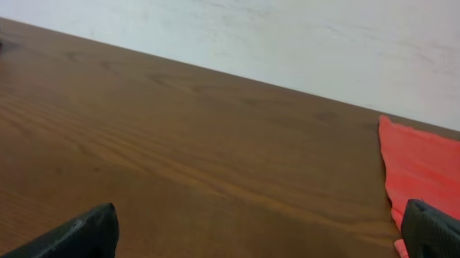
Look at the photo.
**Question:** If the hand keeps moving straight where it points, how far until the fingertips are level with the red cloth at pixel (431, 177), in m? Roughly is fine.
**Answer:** 0.27 m

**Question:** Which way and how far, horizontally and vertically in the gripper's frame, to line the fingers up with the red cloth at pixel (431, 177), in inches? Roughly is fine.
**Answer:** 10 in right, then 7 in down

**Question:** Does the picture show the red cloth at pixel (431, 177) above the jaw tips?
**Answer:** yes

